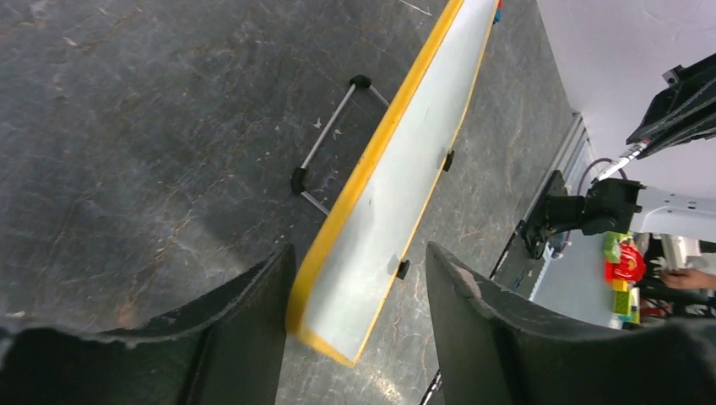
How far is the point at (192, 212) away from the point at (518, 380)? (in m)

Looks like 0.282 meters.

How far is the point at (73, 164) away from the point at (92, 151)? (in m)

Looks like 0.014 meters.

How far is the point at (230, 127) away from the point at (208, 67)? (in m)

Looks like 0.051 meters.

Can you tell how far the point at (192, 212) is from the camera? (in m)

I'd estimate 0.289 meters.

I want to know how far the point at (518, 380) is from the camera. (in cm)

It's about 5.9 centimeters away.

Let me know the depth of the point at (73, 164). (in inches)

Around 9.5 inches.

